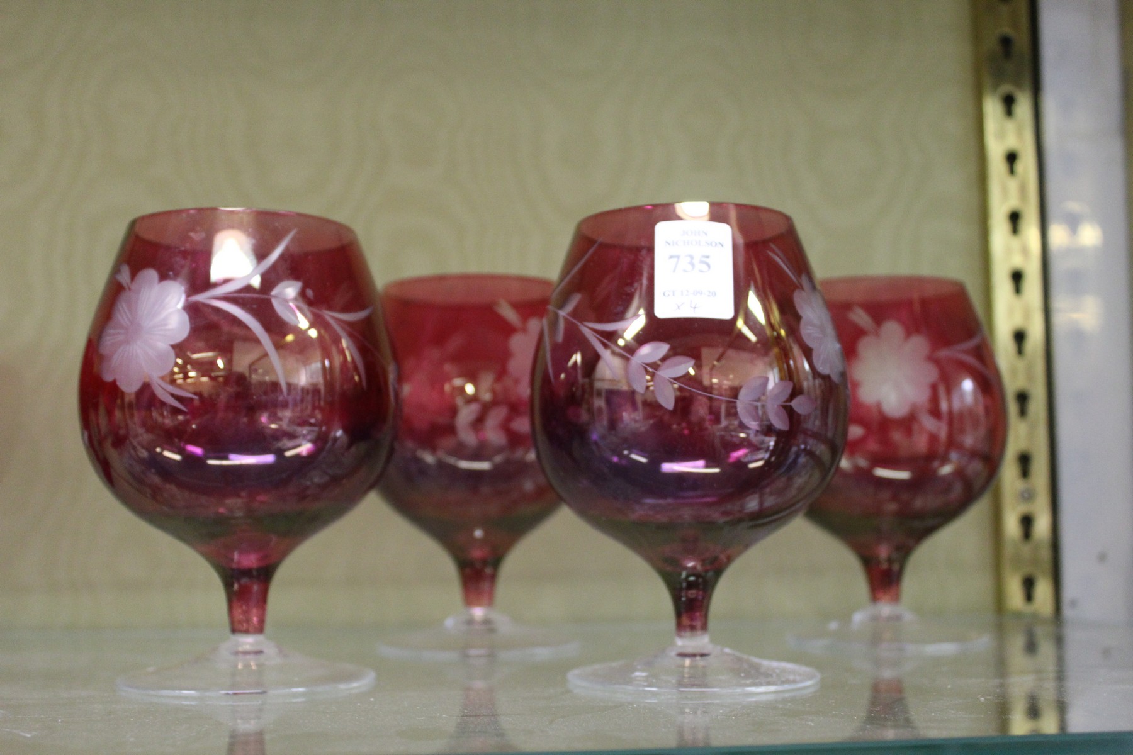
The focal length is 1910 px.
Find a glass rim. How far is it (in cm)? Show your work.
Location: (238, 213)
Endpoints: (134, 218), (356, 233)
Apparent span = √((356 - 134)² + (233 - 218)²) = 223 px
Actual span ≈ 6.0 cm
Depth = focal length × actual span / apparent span = 1910 × 6.0 / 223 = 51.4 cm
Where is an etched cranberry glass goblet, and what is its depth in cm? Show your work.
Location: (690, 413)
Endpoints: (683, 202), (693, 698)
Apparent span = √((693 - 683)² + (698 - 202)²) = 496 px
Actual span ≈ 12.7 cm
Depth = focal length × actual span / apparent span = 1910 × 12.7 / 496 = 48.9 cm
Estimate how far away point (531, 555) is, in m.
0.686
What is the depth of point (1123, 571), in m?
0.686
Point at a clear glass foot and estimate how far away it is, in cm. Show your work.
Location: (247, 675)
Endpoints: (118, 679), (372, 672)
Apparent span = √((372 - 118)² + (679 - 672)²) = 254 px
Actual span ≈ 6.5 cm
Depth = focal length × actual span / apparent span = 1910 × 6.5 / 254 = 48.9 cm
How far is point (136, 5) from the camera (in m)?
0.683
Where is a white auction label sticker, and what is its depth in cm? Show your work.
Location: (692, 270)
Endpoints: (687, 221), (697, 316)
Apparent span = √((697 - 687)² + (316 - 221)²) = 96 px
Actual span ≈ 2.5 cm
Depth = focal length × actual span / apparent span = 1910 × 2.5 / 96 = 49.7 cm
